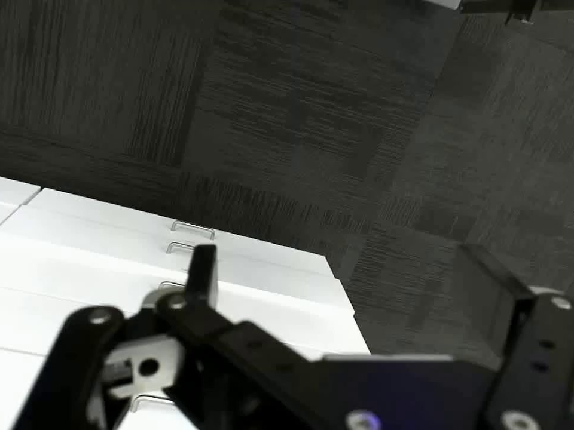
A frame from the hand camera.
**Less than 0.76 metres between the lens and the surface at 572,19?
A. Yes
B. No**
B. No

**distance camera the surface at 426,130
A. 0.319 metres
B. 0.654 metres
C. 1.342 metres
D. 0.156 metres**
C. 1.342 metres

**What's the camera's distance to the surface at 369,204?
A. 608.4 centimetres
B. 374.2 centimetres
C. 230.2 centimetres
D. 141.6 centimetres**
D. 141.6 centimetres

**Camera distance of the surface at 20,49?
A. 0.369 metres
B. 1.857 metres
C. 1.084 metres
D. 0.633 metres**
C. 1.084 metres

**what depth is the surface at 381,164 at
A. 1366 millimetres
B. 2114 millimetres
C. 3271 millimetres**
A. 1366 millimetres

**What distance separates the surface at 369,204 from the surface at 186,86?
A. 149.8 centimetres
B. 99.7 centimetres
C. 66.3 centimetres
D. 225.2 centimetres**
C. 66.3 centimetres

